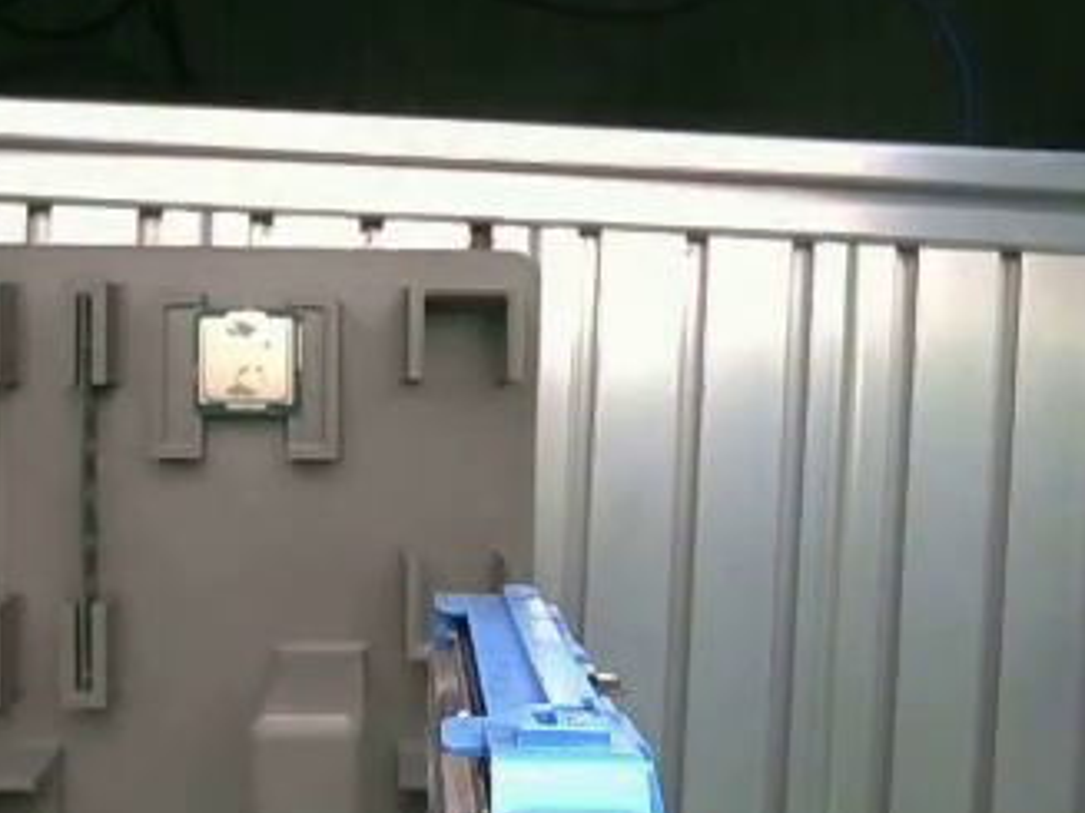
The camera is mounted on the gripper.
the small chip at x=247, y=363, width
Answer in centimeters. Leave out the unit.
3.4
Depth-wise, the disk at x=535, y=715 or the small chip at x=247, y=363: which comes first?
disk
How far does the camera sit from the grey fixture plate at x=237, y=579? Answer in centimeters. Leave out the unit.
47.1
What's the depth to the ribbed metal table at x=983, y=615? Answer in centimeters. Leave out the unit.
49.6
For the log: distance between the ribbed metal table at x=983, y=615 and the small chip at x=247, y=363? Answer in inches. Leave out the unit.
11.5
